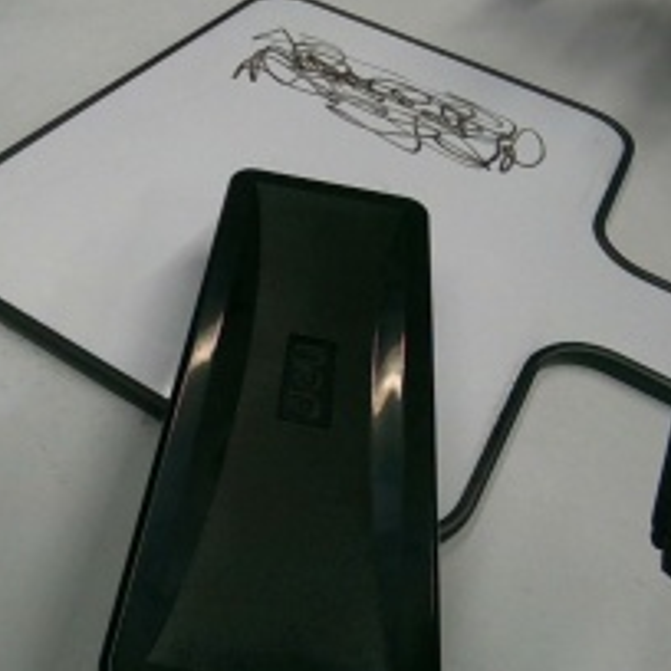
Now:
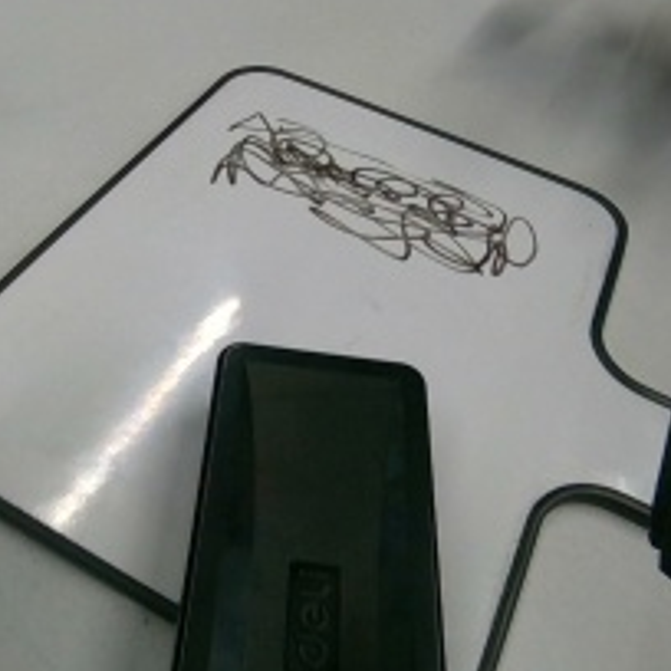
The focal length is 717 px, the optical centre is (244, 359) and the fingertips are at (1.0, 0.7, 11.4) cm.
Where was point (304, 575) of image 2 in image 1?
[301, 348]
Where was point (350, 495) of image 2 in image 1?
[350, 290]
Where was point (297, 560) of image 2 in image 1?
[296, 334]
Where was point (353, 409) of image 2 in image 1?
[357, 226]
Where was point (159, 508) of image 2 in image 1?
[162, 326]
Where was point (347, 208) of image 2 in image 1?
[361, 108]
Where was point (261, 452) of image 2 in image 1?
[266, 251]
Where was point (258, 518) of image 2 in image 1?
[259, 300]
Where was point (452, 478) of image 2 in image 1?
[449, 324]
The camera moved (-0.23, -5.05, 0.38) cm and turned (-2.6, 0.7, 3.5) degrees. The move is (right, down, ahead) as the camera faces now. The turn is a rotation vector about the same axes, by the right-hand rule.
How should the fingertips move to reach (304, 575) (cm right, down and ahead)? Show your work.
In image 1: (301, 348)
Lens distortion: small
Corrected for the turn = (301, 348) rotated by (2.6, -0.7, -3.5) degrees = (291, 312)
Disparity in y = 312 - 575 = -263 px
Pixels from centre = 312 - 359 = -47 px
Depth = (focal length * move down - pixels from centre * move ahead) / disparity = (717 * (-5.05) - (-47) * 0.38) / (-263) = (-3620.85 - (-17.86)) / (-263) = -3602.99 / (-263) = 13.7 cm
Right of the camera = (x - centre x) * depth / focal length = (304 - 244) * 13.7 / 717 = 1.1 cm
Down from the camera = (y - centre y) * depth / focal length = (575 - 359) * 13.7 / 717 = 4.1 cm
Offset = (right, down, depth) - fingertips = (1.1, 4.1, 13.7) - (1.0, 0.7, 11.4) = (0.1, 3.4, 2.3) cm
Between the fingers? no
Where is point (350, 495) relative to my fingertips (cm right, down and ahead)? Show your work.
In image 1: (350, 290)
Lens distortion: small
Corrected for the turn = (350, 290) rotated by (2.6, -0.7, -3.5) degrees = (336, 251)
Disparity in y = 251 - 495 = -244 px
Pixels from centre = 251 - 359 = -108 px
Depth = (focal length * move down - pixels from centre * move ahead) / disparity = (717 * (-5.05) - (-108) * 0.38) / (-244) = (-3620.85 - (-41.04)) / (-244) = -3579.81 / (-244) = 14.7 cm
Right of the camera = (x - centre x) * depth / focal length = (350 - 244) * 14.7 / 717 = 2.2 cm
Down from the camera = (y - centre y) * depth / focal length = (495 - 359) * 14.7 / 717 = 2.8 cm
Offset = (right, down, depth) - fingertips = (2.2, 2.8, 14.7) - (1.0, 0.7, 11.4) = (1.2, 2.1, 3.3) cm
Between the fingers? no
